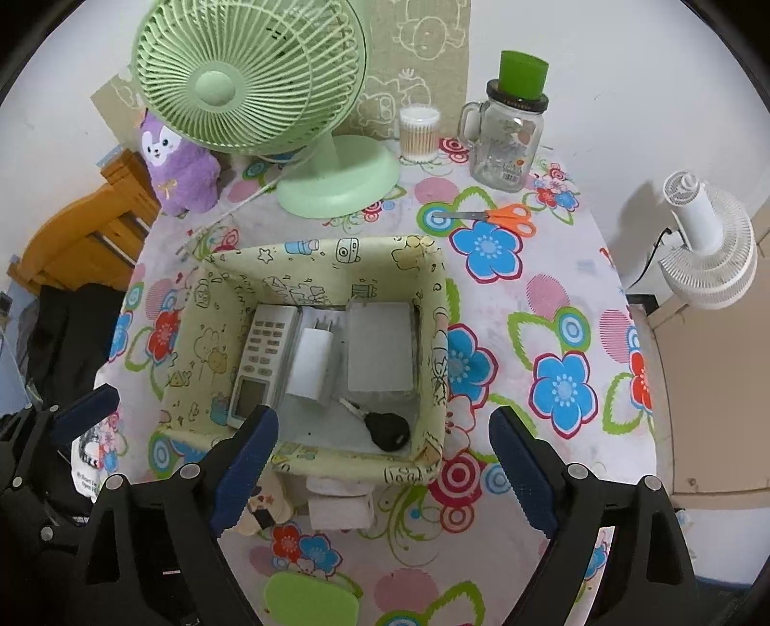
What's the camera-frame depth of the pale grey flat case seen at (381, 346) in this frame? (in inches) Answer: It's roughly 9.2 inches from the lens.
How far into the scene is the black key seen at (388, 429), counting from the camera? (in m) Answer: Somewhere near 0.231 metres.
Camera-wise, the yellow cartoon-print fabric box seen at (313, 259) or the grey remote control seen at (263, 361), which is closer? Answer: The yellow cartoon-print fabric box is closer.
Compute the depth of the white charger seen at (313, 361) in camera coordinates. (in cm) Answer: It's about 22.1 centimetres away.
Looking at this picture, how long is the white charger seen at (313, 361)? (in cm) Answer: I'd say 5.6 centimetres.
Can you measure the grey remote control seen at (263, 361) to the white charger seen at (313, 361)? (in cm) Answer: I'd say 5.7 centimetres.
